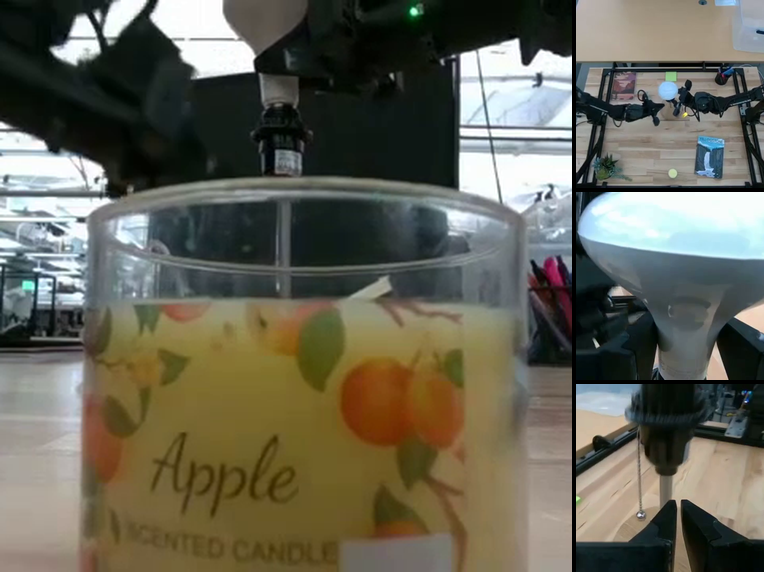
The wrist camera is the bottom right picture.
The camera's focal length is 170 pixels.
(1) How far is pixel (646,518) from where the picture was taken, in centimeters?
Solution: 29.2
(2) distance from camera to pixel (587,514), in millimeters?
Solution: 296
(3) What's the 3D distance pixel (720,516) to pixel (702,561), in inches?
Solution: 9.6
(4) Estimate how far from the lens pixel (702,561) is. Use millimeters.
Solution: 67
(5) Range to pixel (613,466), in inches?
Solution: 16.7
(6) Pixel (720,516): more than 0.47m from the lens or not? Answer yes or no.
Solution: No
